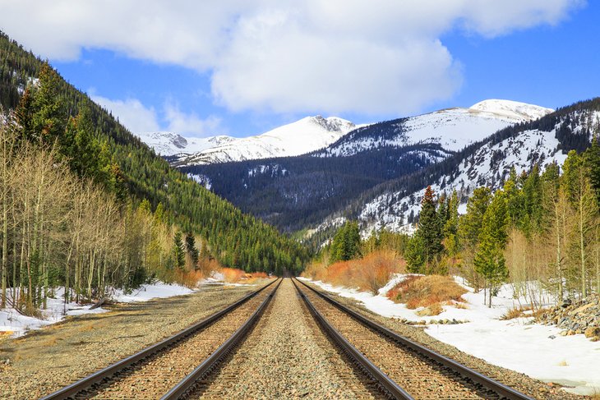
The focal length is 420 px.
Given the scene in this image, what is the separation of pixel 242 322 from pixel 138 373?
27.7 ft

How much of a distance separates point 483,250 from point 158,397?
96.9ft

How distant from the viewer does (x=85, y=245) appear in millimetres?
27875

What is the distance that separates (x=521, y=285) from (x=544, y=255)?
403 centimetres

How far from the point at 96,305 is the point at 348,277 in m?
34.2

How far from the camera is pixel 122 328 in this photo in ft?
52.5

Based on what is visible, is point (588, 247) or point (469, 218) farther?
point (469, 218)

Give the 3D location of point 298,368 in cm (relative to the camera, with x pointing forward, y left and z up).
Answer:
(934, 3, -379)

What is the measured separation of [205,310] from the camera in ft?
73.4

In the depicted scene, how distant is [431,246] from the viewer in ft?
192

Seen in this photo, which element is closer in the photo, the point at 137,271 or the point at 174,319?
the point at 174,319

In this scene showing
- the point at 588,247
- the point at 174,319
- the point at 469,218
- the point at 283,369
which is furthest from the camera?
the point at 469,218

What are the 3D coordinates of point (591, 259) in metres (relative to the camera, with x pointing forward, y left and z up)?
(30.89, -21.69, -4.47)

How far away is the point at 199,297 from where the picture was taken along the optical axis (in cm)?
3472

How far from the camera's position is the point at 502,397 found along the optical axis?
7027mm

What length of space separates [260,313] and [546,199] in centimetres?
2766

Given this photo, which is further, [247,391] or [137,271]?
[137,271]

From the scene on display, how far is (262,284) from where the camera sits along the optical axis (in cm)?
6334

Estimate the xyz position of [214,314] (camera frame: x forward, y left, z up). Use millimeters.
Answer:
(18859, 3903, -5229)

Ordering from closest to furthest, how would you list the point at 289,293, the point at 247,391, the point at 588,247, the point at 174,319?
1. the point at 247,391
2. the point at 174,319
3. the point at 588,247
4. the point at 289,293

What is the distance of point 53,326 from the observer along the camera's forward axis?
55.9ft

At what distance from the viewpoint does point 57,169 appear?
25969 millimetres

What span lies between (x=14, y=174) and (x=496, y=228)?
43901 mm
